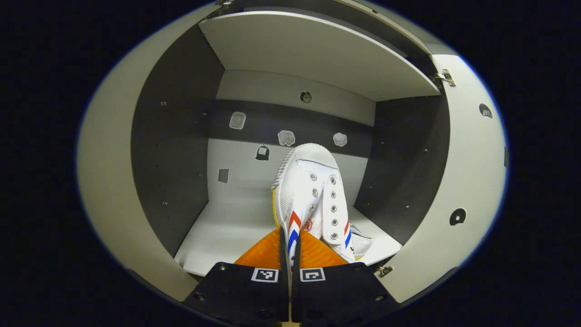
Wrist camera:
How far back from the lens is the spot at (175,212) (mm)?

180

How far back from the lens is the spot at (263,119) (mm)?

326

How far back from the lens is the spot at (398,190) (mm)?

309

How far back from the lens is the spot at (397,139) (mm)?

321

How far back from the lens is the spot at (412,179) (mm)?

267

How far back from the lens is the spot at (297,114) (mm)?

339

